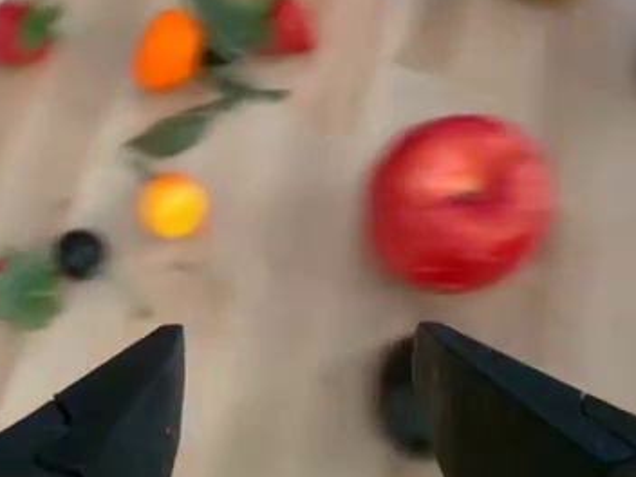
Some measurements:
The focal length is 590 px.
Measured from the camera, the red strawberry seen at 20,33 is 0.298 m away.
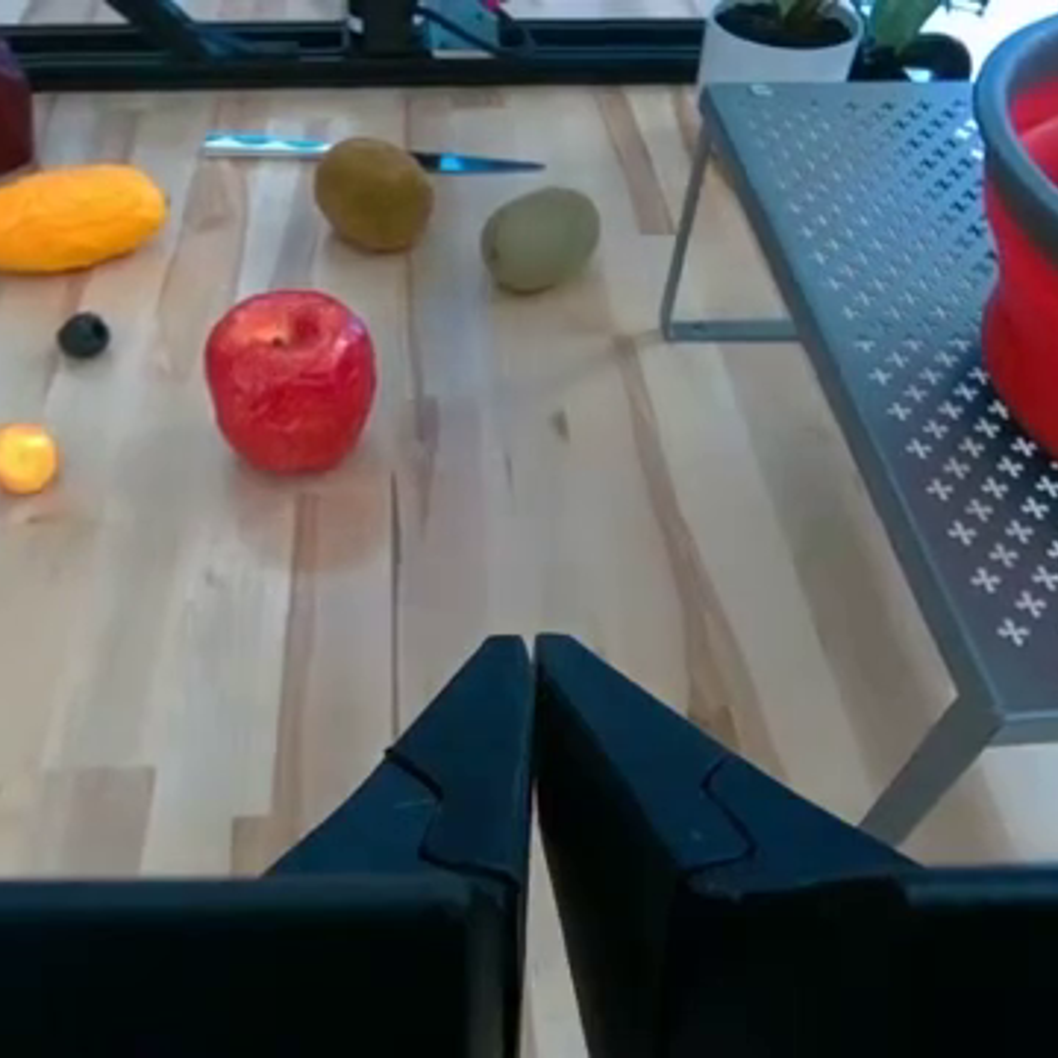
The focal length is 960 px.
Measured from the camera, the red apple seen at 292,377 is 0.398 m away.
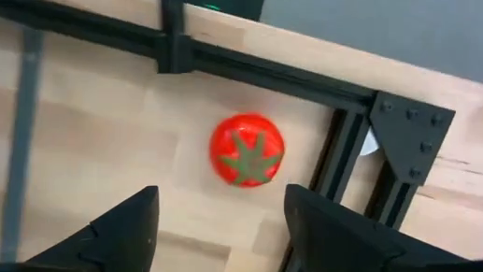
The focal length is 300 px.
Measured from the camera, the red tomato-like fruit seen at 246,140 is 0.207 m away.
